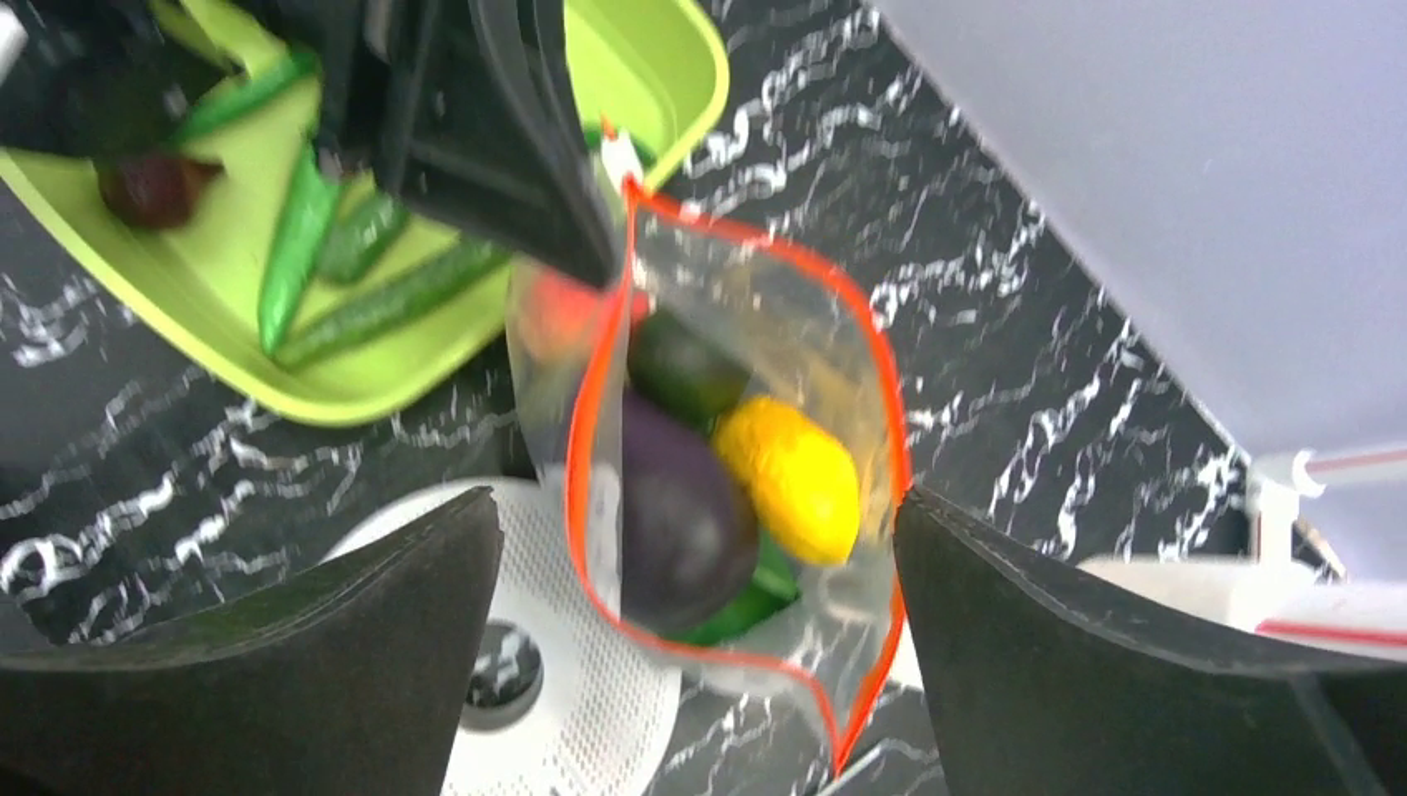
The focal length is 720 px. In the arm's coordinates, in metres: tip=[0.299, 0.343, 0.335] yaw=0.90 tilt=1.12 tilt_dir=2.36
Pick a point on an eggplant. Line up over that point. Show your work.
Eggplant: at (681, 506)
Where the gripper would land: (608, 526)
Offset right in the image: about 0.028 m
Offset up in the image: about 0.008 m
Image right, in the arm's axes = (cos(yaw), sin(yaw)) = (cos(0.90), sin(0.90)) = (0.622, 0.783)
Image up, in the arm's axes = (-sin(yaw), cos(yaw)) = (-0.783, 0.622)
Move = offset right * image right + offset up * image up = 0.028 * (0.622, 0.783) + 0.008 * (-0.783, 0.622) = (0.011, 0.027) m
New position = tip + move = (0.299, 0.343) + (0.011, 0.027) = (0.310, 0.370) m
Length of the move = sqrt(0.011^2 + 0.027^2) = 0.029 m
Lined up before moving (within 0.02 m)? 0.029 >= 0.02, so no
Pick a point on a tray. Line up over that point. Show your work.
Tray: at (664, 68)
Where the gripper would land: (608, 526)
Offset right in the image: about 0.051 m
Offset up in the image: about 0.329 m
Image right, in the arm's axes = (cos(yaw), sin(yaw)) = (cos(0.90), sin(0.90)) = (0.622, 0.783)
Image up, in the arm's axes = (-sin(yaw), cos(yaw)) = (-0.783, 0.622)
Move = offset right * image right + offset up * image up = 0.051 * (0.622, 0.783) + 0.329 * (-0.783, 0.622) = (-0.226, 0.245) m
New position = tip + move = (0.299, 0.343) + (-0.226, 0.245) = (0.073, 0.588) m
Length of the move = sqrt((-0.226)^2 + 0.245^2) = 0.333 m
Lined up before moving (within 0.02 m)? 0.333 >= 0.02, so no
